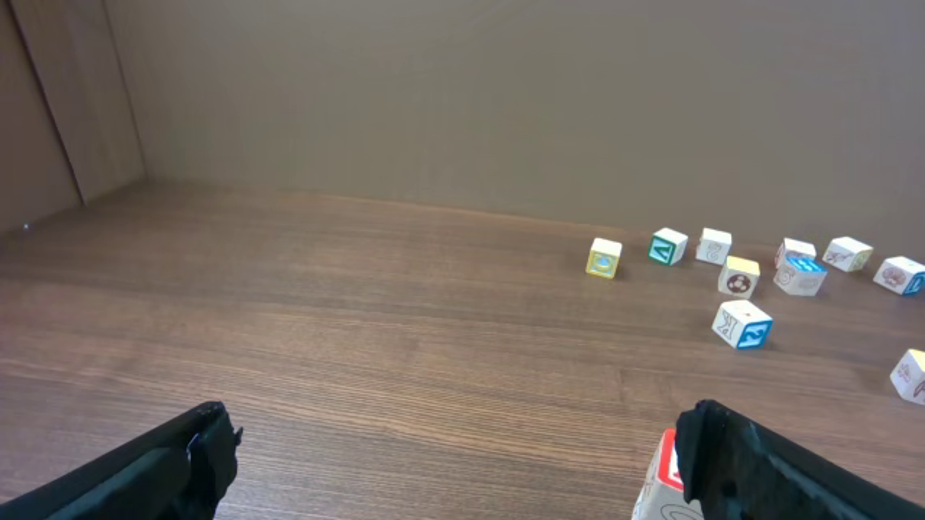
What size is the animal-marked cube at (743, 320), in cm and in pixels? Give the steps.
Actual size ≈ 4.1 cm
Edge pixels: (732, 345), (752, 304)
Size in pixels = √((752 − 732)² + (345 − 304)²) = 46 px
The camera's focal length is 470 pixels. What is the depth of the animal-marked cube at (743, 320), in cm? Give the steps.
Depth = focal length × actual size / size in pixels = 470 × 4.1 / 46 = 41.9 cm
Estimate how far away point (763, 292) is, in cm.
49.7
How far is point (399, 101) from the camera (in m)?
0.58
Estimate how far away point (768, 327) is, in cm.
40.3
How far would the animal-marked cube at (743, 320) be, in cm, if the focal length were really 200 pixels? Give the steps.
Depth = focal length × actual size / size in pixels = 200 × 4.1 / 46 = 17.8 cm
